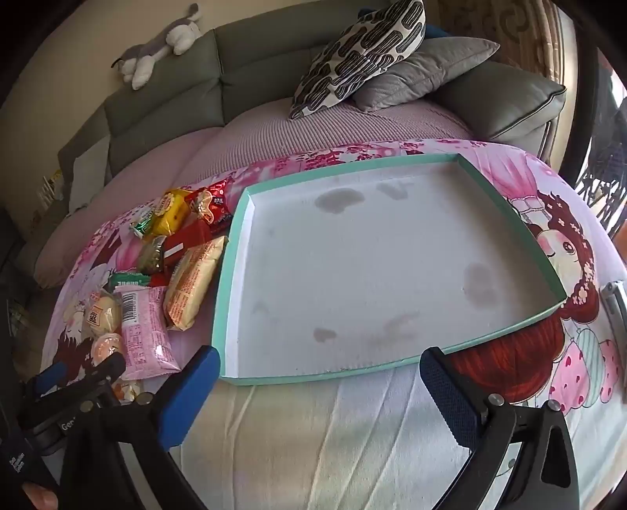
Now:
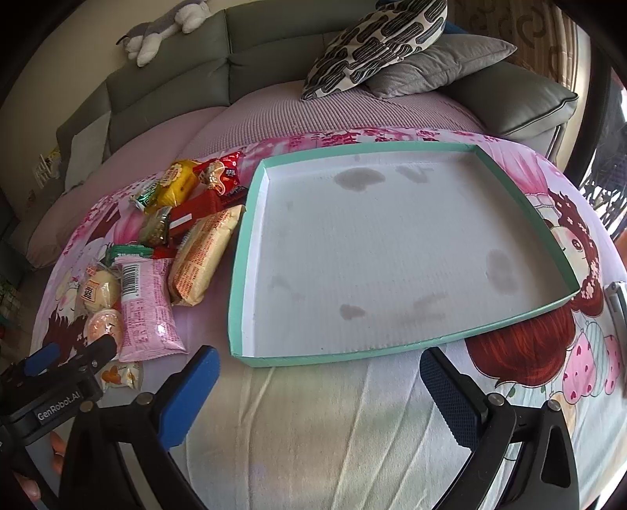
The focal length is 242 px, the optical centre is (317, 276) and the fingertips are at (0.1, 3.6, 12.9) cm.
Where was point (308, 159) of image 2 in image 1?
[289, 184]
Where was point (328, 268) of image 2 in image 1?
[305, 293]
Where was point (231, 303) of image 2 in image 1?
[214, 330]
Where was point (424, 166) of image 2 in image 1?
[405, 181]
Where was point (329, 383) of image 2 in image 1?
[302, 401]
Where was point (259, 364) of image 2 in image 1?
[242, 383]
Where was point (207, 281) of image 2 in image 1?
[196, 308]
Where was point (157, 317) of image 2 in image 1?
[153, 341]
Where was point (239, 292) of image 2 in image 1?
[222, 319]
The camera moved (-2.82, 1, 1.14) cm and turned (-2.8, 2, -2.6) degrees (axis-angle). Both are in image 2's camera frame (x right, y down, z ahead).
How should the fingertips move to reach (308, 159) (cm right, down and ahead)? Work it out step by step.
In image 1: (289, 184)
Lens distortion: small
Without the rotation = (289, 184) rotated by (2.8, -2, 2.6) degrees = (284, 168)
Shift in x = 284 − 308 = -24 px
Pixels from centre = 284 − 317 = -33 px
Depth = (focal length × move right − pixels from centre × move ahead) ÷ shift = (242 × (-2.82) − (-33) × 1.14) ÷ (-24) = (-682.44 − (-37.62)) ÷ (-24) = -644.82 ÷ (-24) = 26.9 cm
Right of the camera ≈ -1.1 cm
Down from the camera ≈ -14.3 cm
From the fingertips = (right, down, depth) − fingertips = (-1.1, -14.3, 26.9) − (0.1, 3.6, 12.9) = (-1.2, -17.9, 14.0) cm
Between the fingers? no
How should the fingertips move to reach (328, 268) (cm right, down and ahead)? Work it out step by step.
In image 1: (305, 293)
Lens distortion: small
Without the rotation = (305, 293) rotated by (2.8, -2, 2.6) degrees = (296, 280)
Shift in x = 296 − 328 = -32 px
Pixels from centre = 296 − 317 = -21 px
Depth = (focal length × move right − pixels from centre × move ahead) ÷ shift = (242 × (-2.82) − (-21) × 1.14) ÷ (-32) = (-682.44 − (-23.94)) ÷ (-32) = -658.5 ÷ (-32) = 20.6 cm
Right of the camera = (x − centre x) × depth ÷ focal length = (328 − 317) × 20.6 ÷ 242 = 0.9 cm
Down from the camera = (y − centre y) × depth ÷ focal length = (268 − 276) × 20.6 ÷ 242 = -0.7 cm
From the fingertips = (right, down, depth) − fingertips = (0.9, -0.7, 20.6) − (0.1, 3.6, 12.9) = (0.8, -4.3, 7.7) cm
Between the fingers? no
